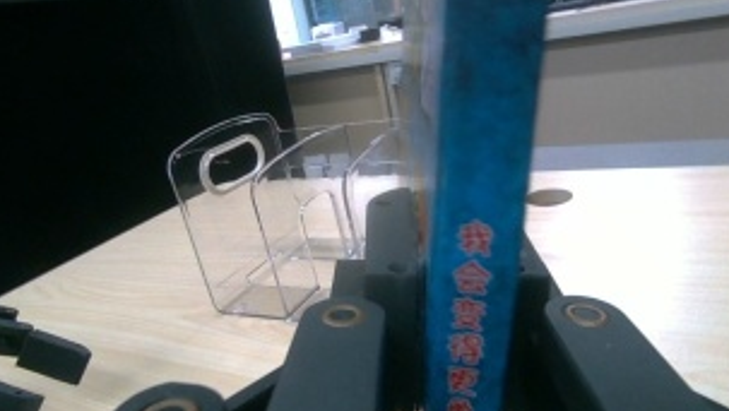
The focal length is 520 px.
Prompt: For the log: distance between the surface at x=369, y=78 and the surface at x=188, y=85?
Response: 0.6 meters

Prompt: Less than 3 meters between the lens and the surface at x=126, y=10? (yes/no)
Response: Yes

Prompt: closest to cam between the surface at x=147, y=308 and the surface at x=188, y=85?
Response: The surface at x=147, y=308

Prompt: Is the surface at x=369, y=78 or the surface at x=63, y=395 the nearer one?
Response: The surface at x=63, y=395

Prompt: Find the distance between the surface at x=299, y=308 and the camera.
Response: 0.4 meters

